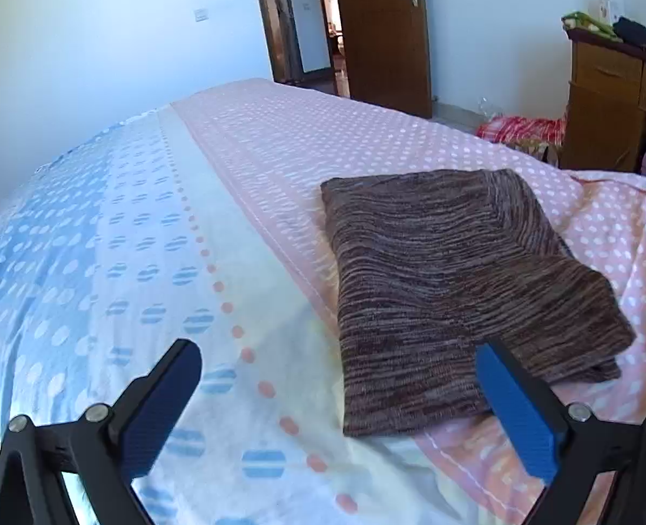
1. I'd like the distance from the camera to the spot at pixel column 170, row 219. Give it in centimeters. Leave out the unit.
43.4
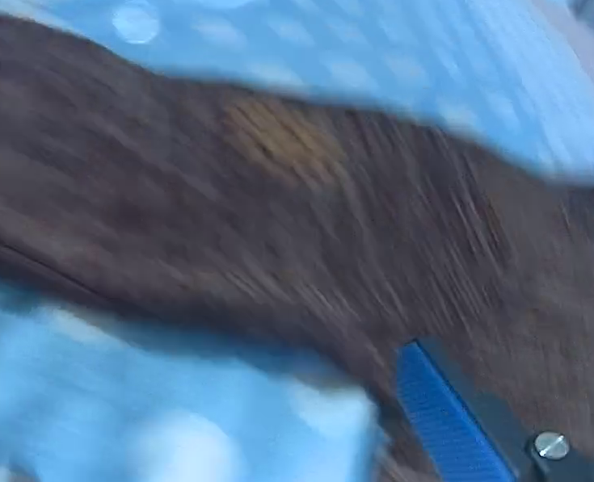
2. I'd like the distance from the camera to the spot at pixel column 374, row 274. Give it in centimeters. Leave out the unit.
20.1
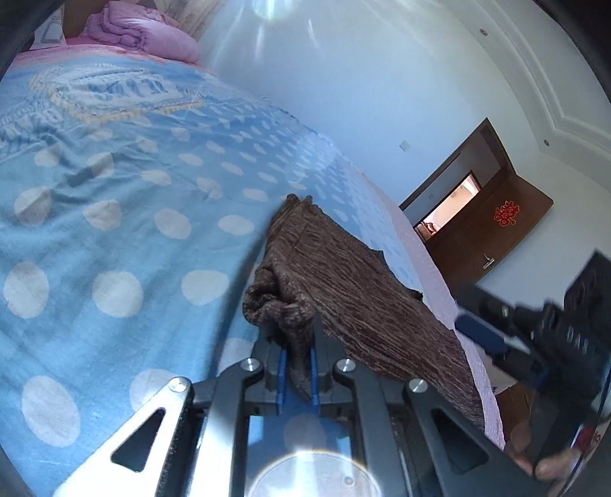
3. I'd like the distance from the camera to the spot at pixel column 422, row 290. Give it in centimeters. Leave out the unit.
45.6
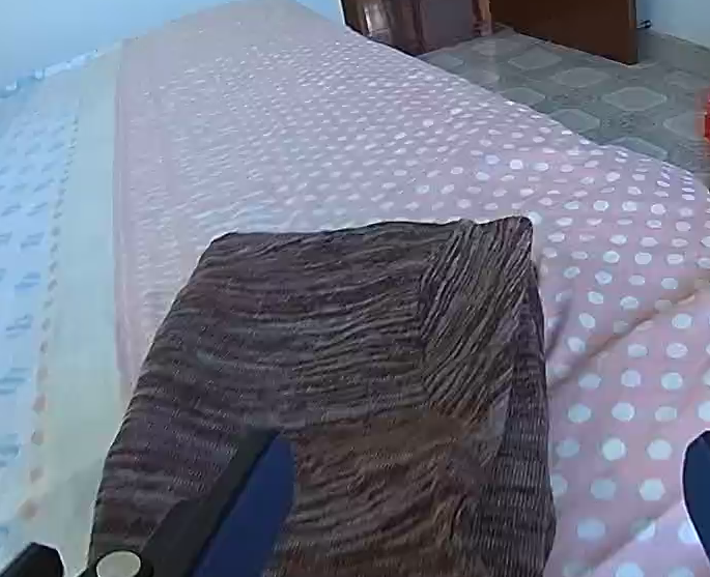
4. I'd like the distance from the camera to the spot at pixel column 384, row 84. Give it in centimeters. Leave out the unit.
69.0
